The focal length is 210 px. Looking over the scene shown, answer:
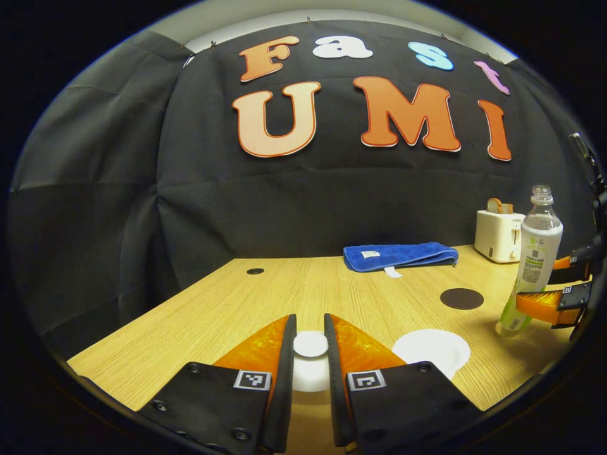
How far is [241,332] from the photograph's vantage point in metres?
0.282

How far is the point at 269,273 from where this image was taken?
58.5cm

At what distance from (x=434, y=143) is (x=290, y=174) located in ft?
1.625

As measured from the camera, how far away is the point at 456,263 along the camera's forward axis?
471mm

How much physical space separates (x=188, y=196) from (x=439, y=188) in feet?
2.829

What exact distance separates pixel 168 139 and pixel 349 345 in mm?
853

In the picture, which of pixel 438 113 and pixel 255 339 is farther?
pixel 438 113

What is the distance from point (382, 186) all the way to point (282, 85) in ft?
1.751

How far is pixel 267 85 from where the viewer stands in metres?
0.544

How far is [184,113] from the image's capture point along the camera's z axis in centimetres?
55.5

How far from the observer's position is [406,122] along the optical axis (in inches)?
19.88

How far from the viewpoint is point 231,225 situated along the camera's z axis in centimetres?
69.0

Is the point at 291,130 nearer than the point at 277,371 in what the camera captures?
No

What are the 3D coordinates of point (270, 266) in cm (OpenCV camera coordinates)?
(-10.8, 14.5, 64.8)

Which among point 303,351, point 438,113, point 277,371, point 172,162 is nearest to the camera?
point 277,371

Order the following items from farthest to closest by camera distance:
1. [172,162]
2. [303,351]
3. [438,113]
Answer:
[172,162]
[438,113]
[303,351]

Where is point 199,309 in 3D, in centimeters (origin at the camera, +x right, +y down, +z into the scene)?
(-22.0, 19.3, 35.2)

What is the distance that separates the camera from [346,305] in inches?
14.58

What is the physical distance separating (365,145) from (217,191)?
522 mm

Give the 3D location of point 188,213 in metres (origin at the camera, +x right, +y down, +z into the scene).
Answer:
(-0.421, -0.058, 0.656)

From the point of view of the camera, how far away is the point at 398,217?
609 mm

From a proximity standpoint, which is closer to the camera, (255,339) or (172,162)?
(255,339)

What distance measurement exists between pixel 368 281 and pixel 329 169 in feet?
1.303
